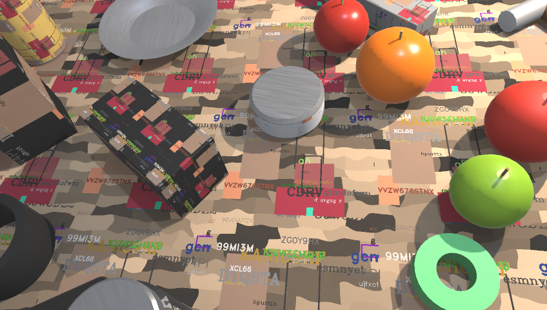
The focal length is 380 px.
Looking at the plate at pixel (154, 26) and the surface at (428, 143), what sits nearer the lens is the surface at (428, 143).
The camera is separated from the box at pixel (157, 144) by 36.3 centimeters.
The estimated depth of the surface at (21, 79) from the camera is 39.2 centimeters.
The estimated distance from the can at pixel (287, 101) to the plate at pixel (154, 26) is 26.9 centimeters.
